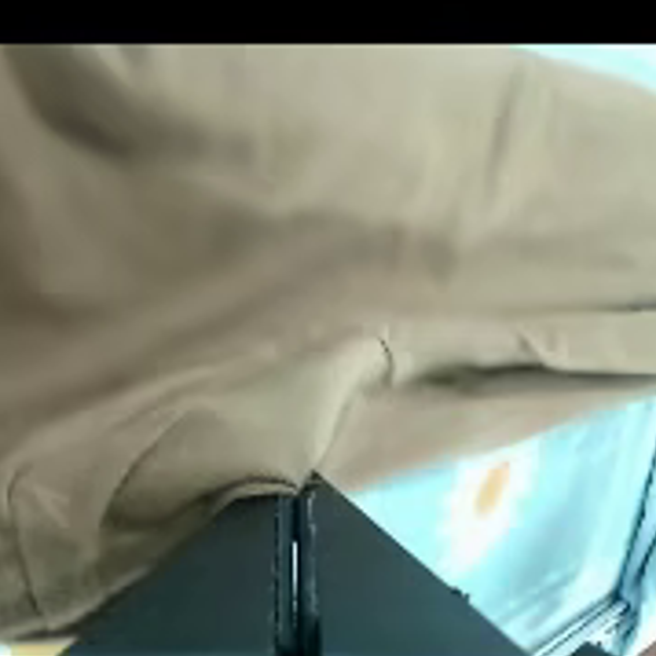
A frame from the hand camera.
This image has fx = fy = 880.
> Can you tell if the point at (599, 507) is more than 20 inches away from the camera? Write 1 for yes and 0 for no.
1
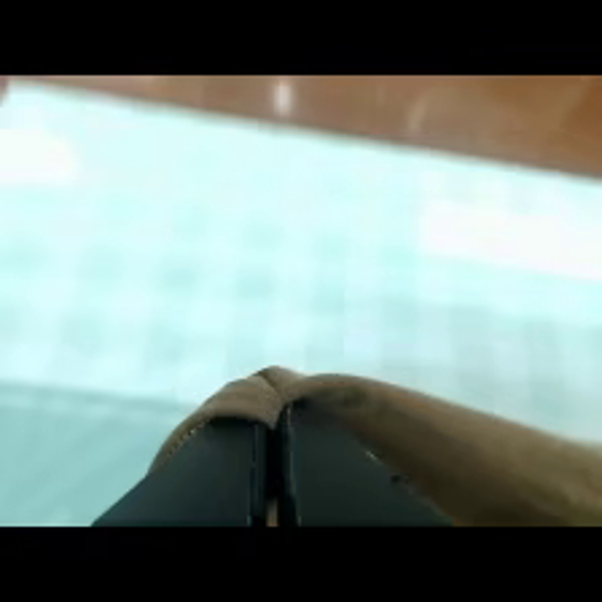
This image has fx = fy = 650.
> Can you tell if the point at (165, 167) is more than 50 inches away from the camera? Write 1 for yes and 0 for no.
0
